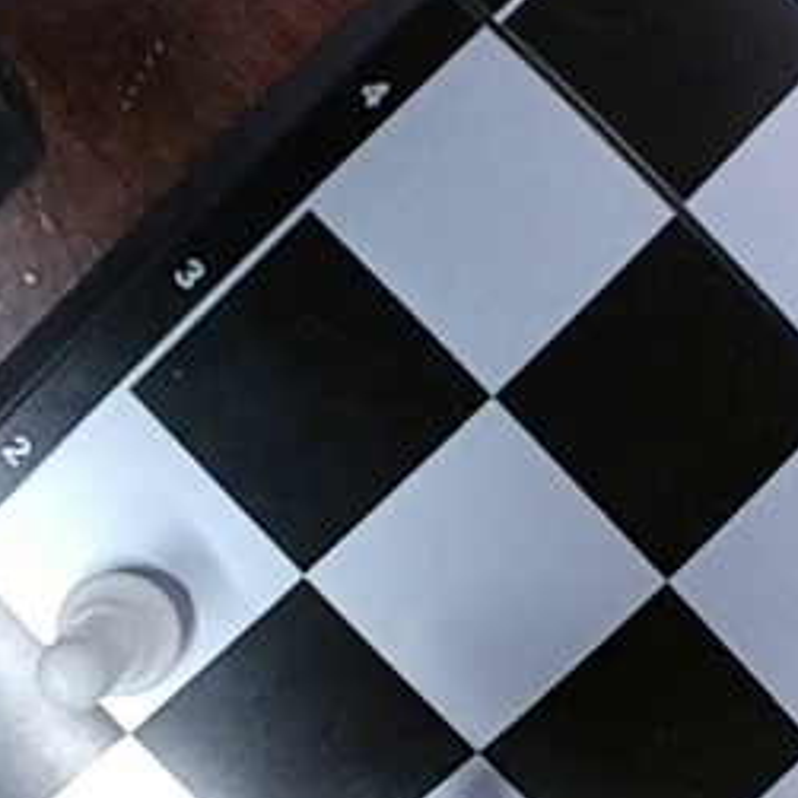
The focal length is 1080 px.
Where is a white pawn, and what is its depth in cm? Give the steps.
Pixel: (119, 643)
Edge pixels: (63, 620), (168, 673)
Size in pixels = √((168 - 63)² + (673 - 620)²) = 118 px
True size ≈ 1.4 cm
Distance = focal length × true size / size in pixels = 1080 × 1.4 / 118 = 12.8 cm
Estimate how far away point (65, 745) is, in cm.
13.4
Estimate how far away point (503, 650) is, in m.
0.127
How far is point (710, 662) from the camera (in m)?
0.123
